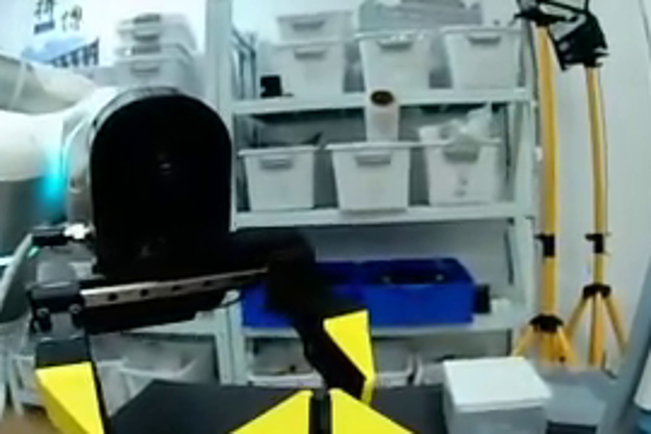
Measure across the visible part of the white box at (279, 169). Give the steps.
Actual size ≈ 22.3 cm
Opposite edges: (278, 147), (281, 207)
Apparent size = sqrt((281 - 278)^2 + (207 - 147)^2) = 60 px
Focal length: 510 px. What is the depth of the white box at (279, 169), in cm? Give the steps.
Depth = focal length * actual size / apparent size = 510 * 22.3 / 60 = 189.6 cm
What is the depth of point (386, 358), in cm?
209.5
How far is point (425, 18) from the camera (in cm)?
226.3
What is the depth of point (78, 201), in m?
0.289
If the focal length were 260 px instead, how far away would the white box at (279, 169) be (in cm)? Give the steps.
Depth = focal length * actual size / apparent size = 260 * 22.3 / 60 = 96.6 cm
